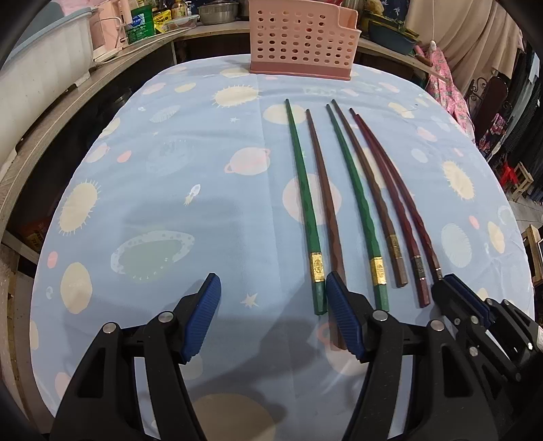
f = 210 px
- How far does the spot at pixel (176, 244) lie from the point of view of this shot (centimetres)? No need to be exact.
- Somewhere near 14 centimetres.
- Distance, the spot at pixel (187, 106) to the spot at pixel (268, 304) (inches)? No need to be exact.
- Estimated: 10 inches.
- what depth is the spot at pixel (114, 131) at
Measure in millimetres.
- It's 213 millimetres away.
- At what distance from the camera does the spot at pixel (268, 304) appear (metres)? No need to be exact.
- 0.12 metres from the camera.
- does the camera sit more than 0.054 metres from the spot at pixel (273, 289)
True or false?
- True.
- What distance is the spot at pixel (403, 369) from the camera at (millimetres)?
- Somewhere near 95 millimetres.
